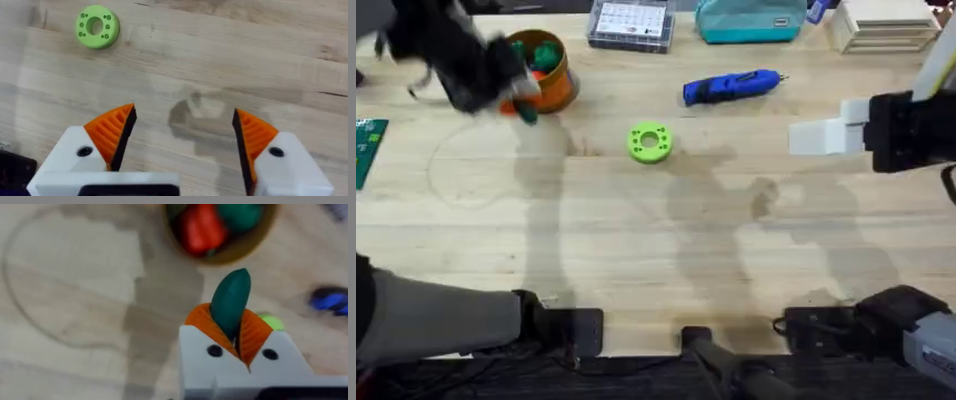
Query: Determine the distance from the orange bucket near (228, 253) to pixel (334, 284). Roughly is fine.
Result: 0.30 meters
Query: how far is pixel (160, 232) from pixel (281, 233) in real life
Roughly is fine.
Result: 0.22 meters
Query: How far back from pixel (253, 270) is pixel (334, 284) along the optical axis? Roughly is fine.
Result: 0.06 meters
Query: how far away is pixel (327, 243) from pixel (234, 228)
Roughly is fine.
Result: 0.25 meters
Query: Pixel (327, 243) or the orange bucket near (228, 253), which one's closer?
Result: the orange bucket near (228, 253)
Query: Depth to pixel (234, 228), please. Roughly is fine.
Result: 0.25 meters
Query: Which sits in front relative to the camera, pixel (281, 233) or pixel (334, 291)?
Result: pixel (281, 233)
